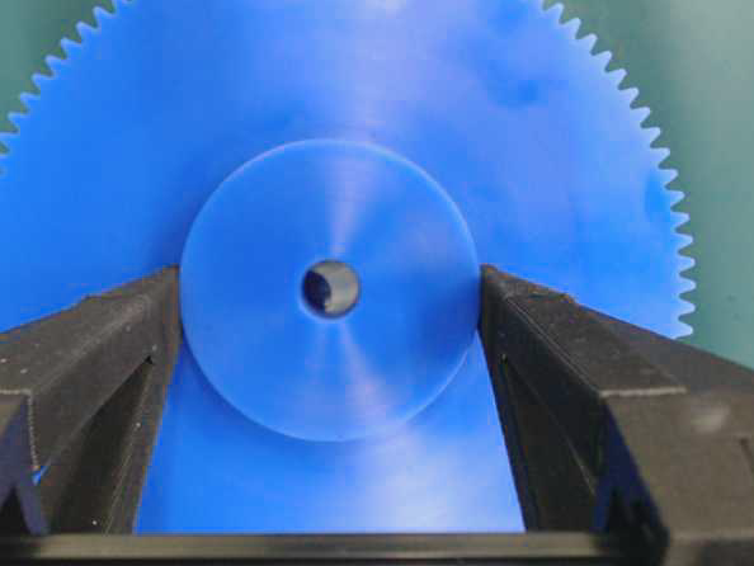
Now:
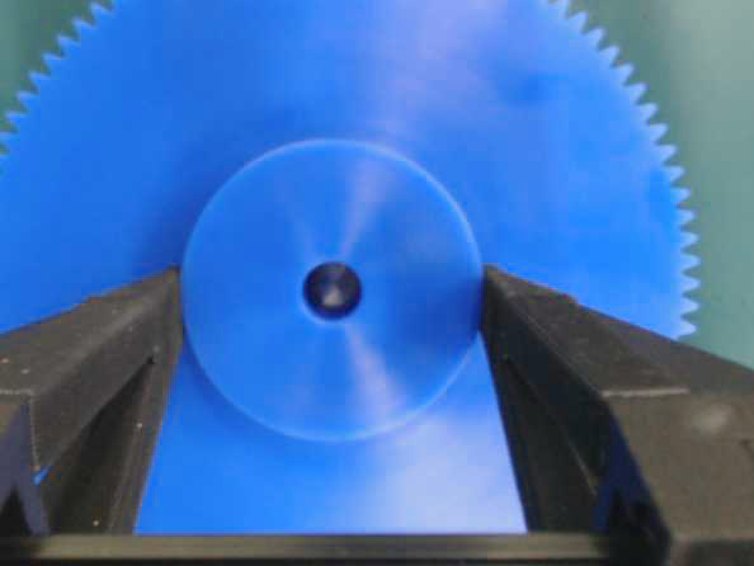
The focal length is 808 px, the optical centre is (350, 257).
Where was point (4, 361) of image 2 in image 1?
on the gripper
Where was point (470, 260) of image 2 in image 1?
moved
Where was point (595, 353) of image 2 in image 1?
on the gripper
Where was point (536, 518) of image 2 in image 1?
on the gripper
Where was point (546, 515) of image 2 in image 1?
on the gripper
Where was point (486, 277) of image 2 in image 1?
moved
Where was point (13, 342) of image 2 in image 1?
on the gripper
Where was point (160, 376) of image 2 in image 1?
on the gripper
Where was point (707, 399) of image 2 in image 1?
on the gripper
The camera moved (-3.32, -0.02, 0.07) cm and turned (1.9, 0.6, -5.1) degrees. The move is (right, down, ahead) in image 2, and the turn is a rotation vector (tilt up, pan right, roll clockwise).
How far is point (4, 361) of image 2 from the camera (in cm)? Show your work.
In image 1: it moves with the camera, so can't triangulate
Depth ≈ 10.9 cm
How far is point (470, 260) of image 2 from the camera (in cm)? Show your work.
In image 1: it moved, so can't triangulate
Depth ≈ 16.7 cm
